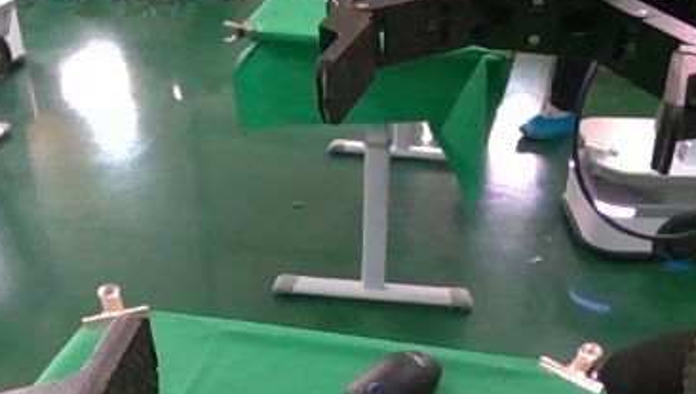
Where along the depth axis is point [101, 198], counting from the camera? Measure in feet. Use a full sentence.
In camera coordinates, point [101, 198] has a depth of 8.8 ft.
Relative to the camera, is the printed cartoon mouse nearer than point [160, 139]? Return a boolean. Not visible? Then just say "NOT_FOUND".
NOT_FOUND
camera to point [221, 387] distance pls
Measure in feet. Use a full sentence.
Point [221, 387] lies at roughly 2.7 ft from the camera.
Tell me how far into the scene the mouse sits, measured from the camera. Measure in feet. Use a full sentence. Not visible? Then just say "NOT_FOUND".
From where the picture was taken, the mouse is about 2.6 ft away.
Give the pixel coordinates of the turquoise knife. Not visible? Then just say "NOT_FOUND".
NOT_FOUND
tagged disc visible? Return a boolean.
False
